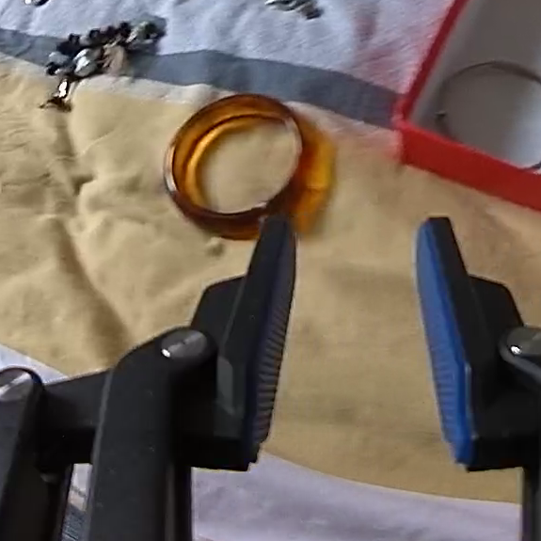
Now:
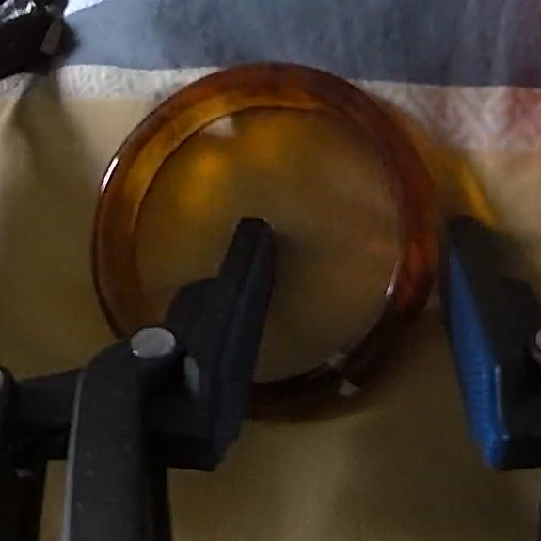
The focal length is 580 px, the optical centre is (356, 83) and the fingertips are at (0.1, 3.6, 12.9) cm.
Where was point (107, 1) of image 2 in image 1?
[183, 53]
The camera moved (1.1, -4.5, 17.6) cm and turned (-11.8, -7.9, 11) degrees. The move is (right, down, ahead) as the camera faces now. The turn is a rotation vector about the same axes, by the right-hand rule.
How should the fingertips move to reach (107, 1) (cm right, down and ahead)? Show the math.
In image 1: (183, 53)
Lens distortion: too large to triangulate
Depth ≈ 15.4 cm
Right of the camera ≈ -7.1 cm
Down from the camera ≈ -2.3 cm
Offset = (right, down, depth) − fingertips = (-7.1, -2.3, 15.4) − (0.1, 3.6, 12.9) = (-7.2, -5.9, 2.5) cm
Between the fingers? no
